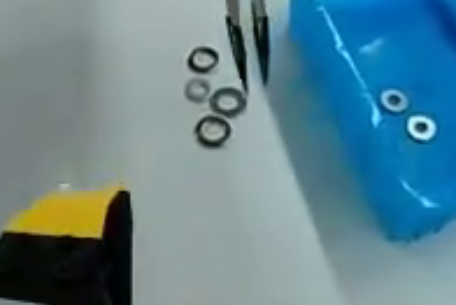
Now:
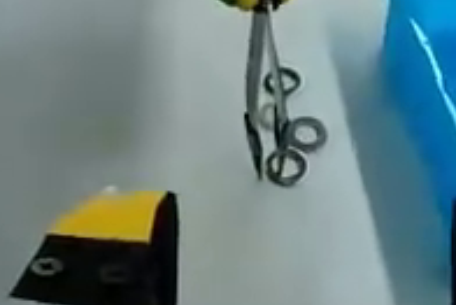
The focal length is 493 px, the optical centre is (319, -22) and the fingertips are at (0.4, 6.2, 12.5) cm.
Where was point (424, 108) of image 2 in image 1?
[329, 71]
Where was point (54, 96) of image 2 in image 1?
[6, 101]
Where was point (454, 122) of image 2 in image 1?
[357, 80]
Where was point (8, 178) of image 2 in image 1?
out of view
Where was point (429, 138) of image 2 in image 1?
[335, 97]
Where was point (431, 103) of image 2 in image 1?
[335, 66]
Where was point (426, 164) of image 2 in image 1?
[334, 119]
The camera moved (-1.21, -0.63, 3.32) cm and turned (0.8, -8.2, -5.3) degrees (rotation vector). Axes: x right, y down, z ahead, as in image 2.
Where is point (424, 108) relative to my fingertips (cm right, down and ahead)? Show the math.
Match in image 1: (329, 71)
Lens distortion: too large to triangulate
Depth by eye ≈ 20.7 cm
Right of the camera ≈ 4.6 cm
Down from the camera ≈ 5.7 cm
Offset = (right, down, depth) - fingertips = (4.6, 5.7, 20.7) - (0.4, 6.2, 12.5) = (4.2, -0.5, 8.2) cm
Between the fingers? no
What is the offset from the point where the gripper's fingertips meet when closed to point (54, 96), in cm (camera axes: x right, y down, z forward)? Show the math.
Match in image 1: (6, 101)
Lens distortion: too large to triangulate
Depth by eye ≈ 22.2 cm
Right of the camera ≈ -13.6 cm
Down from the camera ≈ 6.1 cm
Offset = (right, down, depth) - fingertips = (-13.6, 6.1, 22.2) - (0.4, 6.2, 12.5) = (-14.0, -0.1, 9.7) cm
Between the fingers? no
